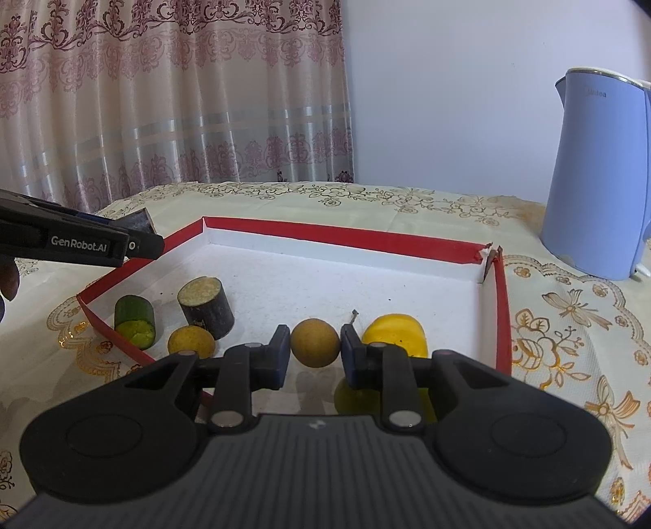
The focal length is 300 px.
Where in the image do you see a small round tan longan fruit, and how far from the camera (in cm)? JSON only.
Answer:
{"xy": [315, 343], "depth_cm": 13.1}

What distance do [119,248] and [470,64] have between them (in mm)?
1076

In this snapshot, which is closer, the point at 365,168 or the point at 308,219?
the point at 308,219

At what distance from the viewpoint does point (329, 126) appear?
122.7 centimetres

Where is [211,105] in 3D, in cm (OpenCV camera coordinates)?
(-35.5, -52.0, 89.5)

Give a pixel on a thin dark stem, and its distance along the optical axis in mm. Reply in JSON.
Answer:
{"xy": [354, 315], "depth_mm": 221}

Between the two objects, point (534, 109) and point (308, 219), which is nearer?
point (308, 219)

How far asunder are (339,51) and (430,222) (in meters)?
1.086

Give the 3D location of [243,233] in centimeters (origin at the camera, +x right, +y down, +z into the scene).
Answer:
(-8.1, -2.8, 33.3)

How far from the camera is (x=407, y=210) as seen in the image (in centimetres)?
42.1

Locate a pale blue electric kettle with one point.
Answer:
(601, 174)

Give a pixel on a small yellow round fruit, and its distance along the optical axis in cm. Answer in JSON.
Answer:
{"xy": [191, 342], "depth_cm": 17.3}

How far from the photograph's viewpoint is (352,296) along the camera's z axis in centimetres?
24.3

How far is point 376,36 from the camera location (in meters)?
0.943

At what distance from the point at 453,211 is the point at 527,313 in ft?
0.798

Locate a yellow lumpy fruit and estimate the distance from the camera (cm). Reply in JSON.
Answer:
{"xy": [396, 332], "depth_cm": 16.8}

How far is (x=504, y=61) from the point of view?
662 millimetres

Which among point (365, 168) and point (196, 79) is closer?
point (196, 79)

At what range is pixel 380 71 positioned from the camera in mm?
1012

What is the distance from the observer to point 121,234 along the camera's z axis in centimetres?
13.4

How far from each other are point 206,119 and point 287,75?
370 millimetres

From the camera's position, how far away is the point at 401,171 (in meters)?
1.143
